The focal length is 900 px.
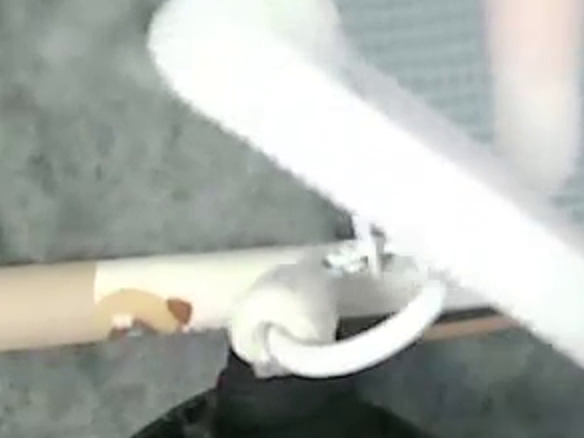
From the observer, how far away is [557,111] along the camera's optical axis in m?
0.120

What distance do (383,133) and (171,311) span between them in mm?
37

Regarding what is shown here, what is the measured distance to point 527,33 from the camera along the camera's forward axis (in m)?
0.117

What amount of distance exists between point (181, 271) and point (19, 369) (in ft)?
0.096

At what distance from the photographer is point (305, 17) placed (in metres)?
0.117

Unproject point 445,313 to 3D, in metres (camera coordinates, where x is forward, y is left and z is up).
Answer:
(0.125, -0.021, -0.013)

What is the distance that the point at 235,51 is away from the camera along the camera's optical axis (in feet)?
0.370

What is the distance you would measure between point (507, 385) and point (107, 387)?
58mm

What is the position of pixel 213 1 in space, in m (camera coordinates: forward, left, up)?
(0.114, 0.010, 0.027)

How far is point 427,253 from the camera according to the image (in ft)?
0.388

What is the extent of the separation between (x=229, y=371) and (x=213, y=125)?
0.033 m

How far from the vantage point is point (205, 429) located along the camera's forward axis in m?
0.119

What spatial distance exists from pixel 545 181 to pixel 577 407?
36mm

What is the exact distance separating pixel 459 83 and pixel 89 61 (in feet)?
0.157

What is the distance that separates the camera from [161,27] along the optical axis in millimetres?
117

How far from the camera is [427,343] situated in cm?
12.8

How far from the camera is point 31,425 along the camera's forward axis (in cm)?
13.2

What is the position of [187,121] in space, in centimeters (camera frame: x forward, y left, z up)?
(12.1, 1.4, 1.3)
